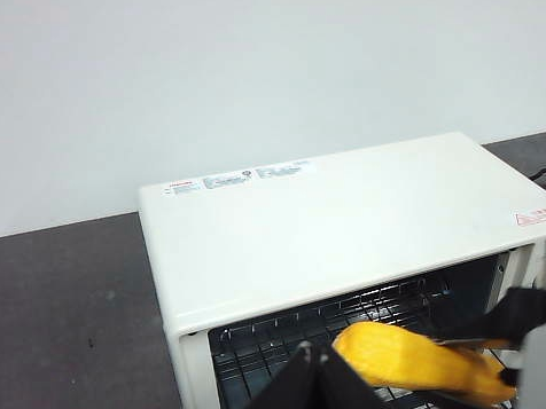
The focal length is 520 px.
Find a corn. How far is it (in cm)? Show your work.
Pixel: (392, 356)
Endpoints: (420, 389), (429, 338)
Size in the image = √((429 - 420)² + (389 - 338)²) = 52 px
Real size ≈ 3.5 cm
Depth = focal length · real size / size in the image = 520 · 3.5 / 52 = 35.0 cm
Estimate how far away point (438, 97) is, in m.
0.917
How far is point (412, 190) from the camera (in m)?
0.480
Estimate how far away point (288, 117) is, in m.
0.839
